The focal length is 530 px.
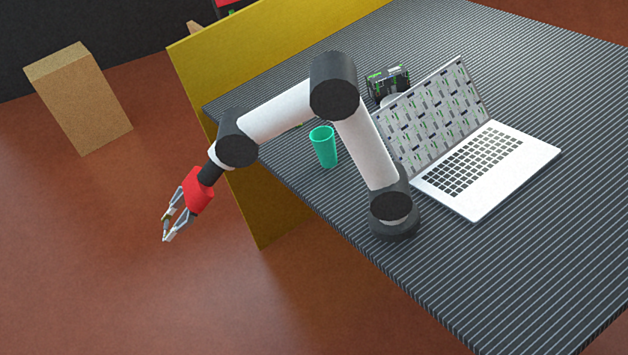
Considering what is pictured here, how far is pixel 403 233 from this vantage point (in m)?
1.23

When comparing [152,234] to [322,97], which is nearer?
[322,97]

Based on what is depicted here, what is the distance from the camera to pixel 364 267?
2296 millimetres

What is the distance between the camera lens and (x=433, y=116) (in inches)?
55.10

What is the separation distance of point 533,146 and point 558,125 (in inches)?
4.71

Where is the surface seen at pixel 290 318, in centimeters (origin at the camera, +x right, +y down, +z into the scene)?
(-9.6, 58.1, 219.3)

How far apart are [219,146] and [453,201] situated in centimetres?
57.2

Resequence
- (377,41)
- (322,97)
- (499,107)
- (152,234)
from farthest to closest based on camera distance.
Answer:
(152,234) > (377,41) > (499,107) > (322,97)

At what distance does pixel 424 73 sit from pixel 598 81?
1.656ft

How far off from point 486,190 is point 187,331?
59.14 inches

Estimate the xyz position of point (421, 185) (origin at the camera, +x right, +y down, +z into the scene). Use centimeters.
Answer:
(27.3, 2.1, 134.8)

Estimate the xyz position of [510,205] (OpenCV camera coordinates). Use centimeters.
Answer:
(46.1, 6.7, 125.1)

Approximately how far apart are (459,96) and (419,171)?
241 millimetres

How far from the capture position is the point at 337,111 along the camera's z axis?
1.01 metres

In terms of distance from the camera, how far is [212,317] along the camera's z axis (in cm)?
228.6

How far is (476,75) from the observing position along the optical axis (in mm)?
1663

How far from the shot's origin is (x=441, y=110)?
141.1 cm

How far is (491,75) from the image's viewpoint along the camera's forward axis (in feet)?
5.41

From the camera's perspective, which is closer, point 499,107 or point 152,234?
point 499,107

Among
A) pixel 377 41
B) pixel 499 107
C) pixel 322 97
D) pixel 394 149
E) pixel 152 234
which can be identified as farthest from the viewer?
pixel 152 234

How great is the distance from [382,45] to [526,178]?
33.46 inches

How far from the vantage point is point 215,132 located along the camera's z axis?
2.06 m
